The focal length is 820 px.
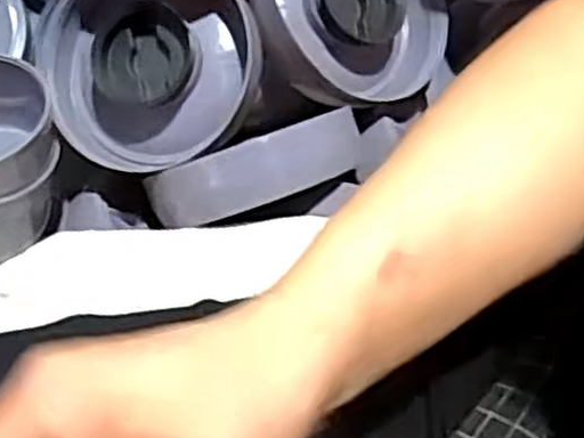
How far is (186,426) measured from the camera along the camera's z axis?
0.254 metres

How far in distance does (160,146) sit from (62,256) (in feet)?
0.342

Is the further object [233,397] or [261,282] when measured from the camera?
[261,282]

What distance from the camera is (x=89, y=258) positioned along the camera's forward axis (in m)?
0.556

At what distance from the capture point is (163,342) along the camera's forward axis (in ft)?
0.909

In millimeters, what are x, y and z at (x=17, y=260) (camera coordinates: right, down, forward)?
(-200, 31, 590)

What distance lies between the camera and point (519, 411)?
41.0 cm

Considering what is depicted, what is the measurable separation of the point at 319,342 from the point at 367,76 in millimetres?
396

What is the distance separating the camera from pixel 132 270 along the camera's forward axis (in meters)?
0.551

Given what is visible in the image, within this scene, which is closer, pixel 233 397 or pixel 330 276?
pixel 233 397

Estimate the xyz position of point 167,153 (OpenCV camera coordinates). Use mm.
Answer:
(-90, -47, 586)

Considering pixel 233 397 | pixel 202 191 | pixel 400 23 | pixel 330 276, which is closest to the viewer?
pixel 233 397

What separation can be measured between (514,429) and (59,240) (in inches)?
12.72

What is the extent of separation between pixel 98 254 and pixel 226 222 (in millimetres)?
90

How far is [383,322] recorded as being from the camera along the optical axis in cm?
29.5

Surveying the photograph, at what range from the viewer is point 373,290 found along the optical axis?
29.2cm

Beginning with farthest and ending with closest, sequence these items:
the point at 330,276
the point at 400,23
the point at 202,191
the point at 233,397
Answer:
the point at 400,23, the point at 202,191, the point at 330,276, the point at 233,397

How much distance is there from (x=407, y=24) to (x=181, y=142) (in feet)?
0.649

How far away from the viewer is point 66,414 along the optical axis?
0.843ft

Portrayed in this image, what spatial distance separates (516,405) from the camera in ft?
1.357

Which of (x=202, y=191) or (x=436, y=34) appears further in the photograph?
(x=436, y=34)

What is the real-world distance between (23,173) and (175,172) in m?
0.107

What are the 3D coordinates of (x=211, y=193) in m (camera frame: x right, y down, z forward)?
(-0.053, -0.017, 0.541)
